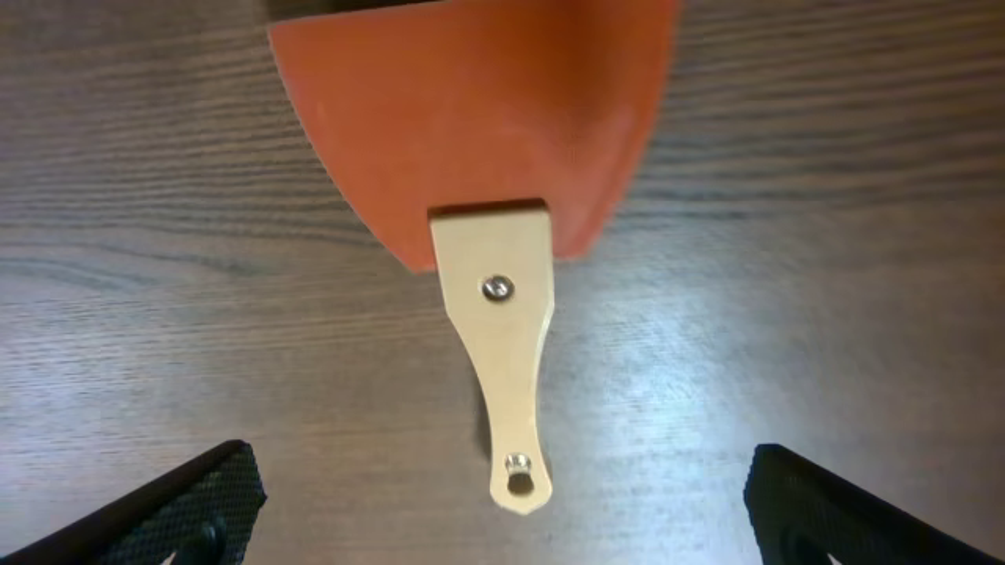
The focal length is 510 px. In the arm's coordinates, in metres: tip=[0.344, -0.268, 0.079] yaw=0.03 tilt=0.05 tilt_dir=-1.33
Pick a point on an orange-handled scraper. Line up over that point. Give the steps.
Orange-handled scraper: pixel (476, 102)
Going straight down, the gripper lands at: (496, 292)
Offset right in the picture: about -0.004 m
Offset up in the picture: about 0.055 m
Picture right, in the arm's axes = (cos(yaw), sin(yaw)) = (cos(0.03), sin(0.03)) = (1.000, 0.030)
Picture up, in the arm's axes = (-sin(yaw), cos(yaw)) = (-0.030, 1.000)
Move = offset right * picture right + offset up * picture up = -0.004 * (1.000, 0.030) + 0.055 * (-0.030, 1.000) = (-0.006, 0.055) m
Goal = tip + move = (0.344, -0.268) + (-0.006, 0.055) = (0.338, -0.213) m
Length of the move = sqrt((-0.006)^2 + 0.055^2) = 0.055 m
Lined up to begin with (within 0.02 m)? 0.055 >= 0.02, so no
